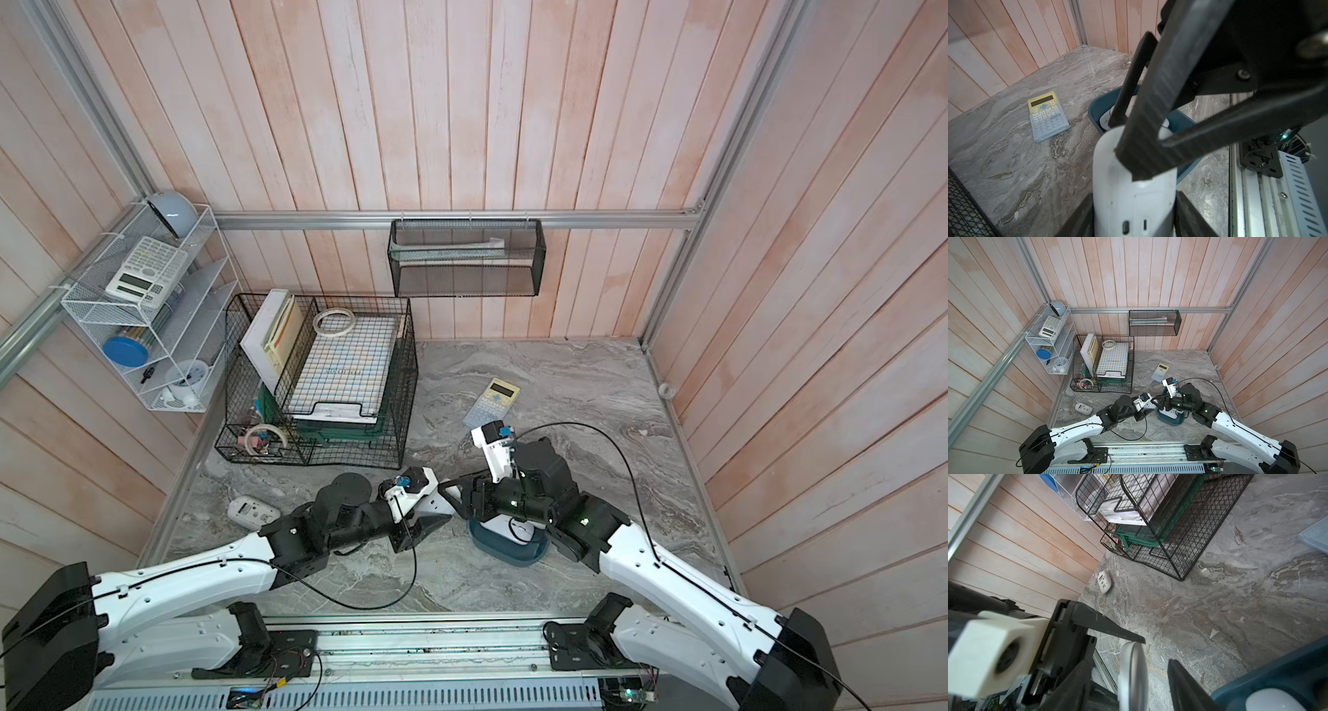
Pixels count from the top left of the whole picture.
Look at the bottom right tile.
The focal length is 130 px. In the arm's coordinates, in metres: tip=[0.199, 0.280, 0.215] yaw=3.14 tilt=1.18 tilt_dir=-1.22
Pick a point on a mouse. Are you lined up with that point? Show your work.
Mouse: at (1133, 675)
Where the gripper would land if lowered vertically: (1135, 666)
Offset right in the image ≈ -0.002 m
Offset up in the image ≈ -0.004 m
Image right, in the arm's axes = (cos(yaw), sin(yaw)) = (cos(3.14), sin(3.14)) = (-1.000, 0.002)
Image up, in the arm's axes = (-sin(yaw), cos(yaw)) = (-0.002, -1.000)
Move = offset right × image right + offset up × image up = -0.002 × (-1.000, 0.002) + (-0.004) × (-0.002, -1.000) = (0.002, 0.004) m
New position = tip + move = (0.199, 0.280) + (0.002, 0.004) = (0.201, 0.284) m
Distance to move = √(0.002² + 0.004²) = 0.004 m
Lined up (within 0.02 m)? 0.004 < 0.02, so yes
